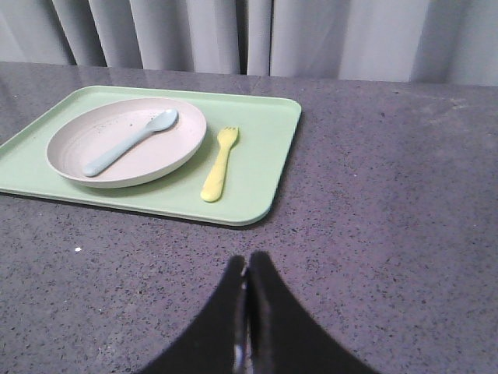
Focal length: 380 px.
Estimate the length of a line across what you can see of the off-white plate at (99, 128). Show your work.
Actual size ≈ 19.2 cm
Edges: (48, 163), (205, 123)
Size in pixels = √((205 - 48)² + (163 - 123)²) = 162 px
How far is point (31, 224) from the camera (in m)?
0.41
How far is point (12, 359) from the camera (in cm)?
29.4
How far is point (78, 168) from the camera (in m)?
0.47
